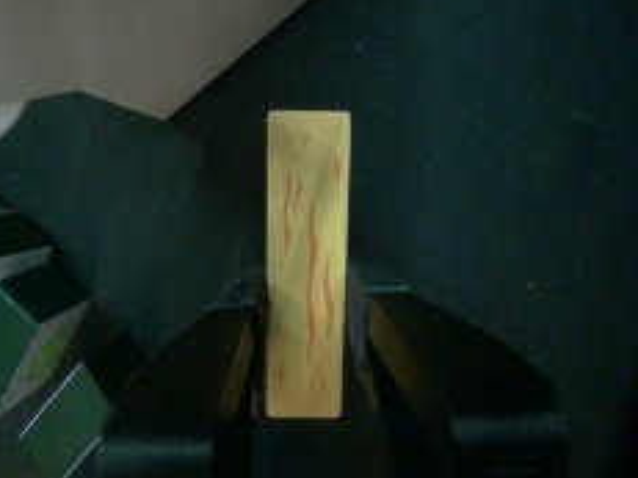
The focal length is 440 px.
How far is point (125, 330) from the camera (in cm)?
20.7
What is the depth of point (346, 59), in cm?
18.8
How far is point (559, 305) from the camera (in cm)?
18.0
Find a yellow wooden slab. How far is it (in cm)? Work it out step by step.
Pixel: (307, 153)
Opposite edges: (269, 263), (343, 263)
Apparent size = 343 - 269 = 74 px
Real size ≈ 2.2 cm
Depth = focal length × real size / apparent size = 440 × 2.2 / 74 = 13.1 cm
